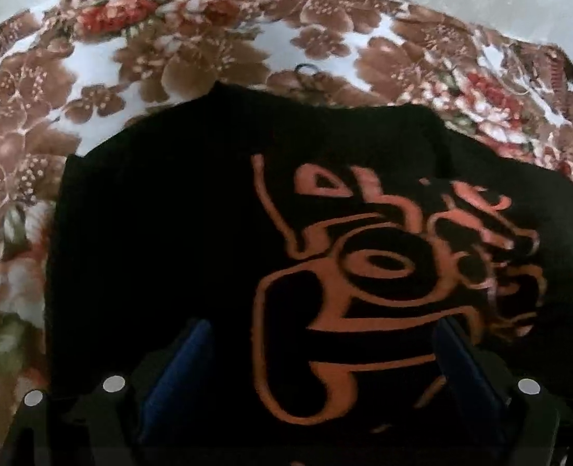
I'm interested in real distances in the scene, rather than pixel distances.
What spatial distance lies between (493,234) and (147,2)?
1.869 feet

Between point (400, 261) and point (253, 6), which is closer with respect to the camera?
point (400, 261)

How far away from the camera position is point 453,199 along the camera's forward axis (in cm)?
25.3

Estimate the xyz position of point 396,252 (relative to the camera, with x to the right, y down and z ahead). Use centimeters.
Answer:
(7.3, 1.3, 20.5)

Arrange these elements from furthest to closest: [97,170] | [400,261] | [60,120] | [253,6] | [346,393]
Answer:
[253,6] → [60,120] → [97,170] → [400,261] → [346,393]

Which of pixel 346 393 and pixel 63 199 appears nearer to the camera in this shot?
pixel 346 393

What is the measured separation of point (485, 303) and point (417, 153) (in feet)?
0.550

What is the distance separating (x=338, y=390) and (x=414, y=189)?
0.173 m

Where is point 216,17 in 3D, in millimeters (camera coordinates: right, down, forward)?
(-118, -335, 410)

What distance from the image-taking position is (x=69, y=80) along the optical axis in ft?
1.002

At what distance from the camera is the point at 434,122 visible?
0.325 m

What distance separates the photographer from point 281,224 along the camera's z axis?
219mm

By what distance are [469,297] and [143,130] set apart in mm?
306

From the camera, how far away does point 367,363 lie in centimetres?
16.5

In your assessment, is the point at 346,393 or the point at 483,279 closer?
the point at 346,393

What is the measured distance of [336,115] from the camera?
1.001ft

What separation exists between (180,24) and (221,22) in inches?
2.67

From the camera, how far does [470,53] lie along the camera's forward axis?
490mm

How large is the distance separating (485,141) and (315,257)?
395 millimetres

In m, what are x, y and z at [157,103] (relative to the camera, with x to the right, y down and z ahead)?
(-0.148, -0.144, 0.319)

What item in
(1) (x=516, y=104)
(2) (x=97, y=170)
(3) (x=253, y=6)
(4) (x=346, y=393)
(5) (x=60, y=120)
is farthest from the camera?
(1) (x=516, y=104)

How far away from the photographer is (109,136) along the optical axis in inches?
11.21

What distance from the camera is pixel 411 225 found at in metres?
0.231
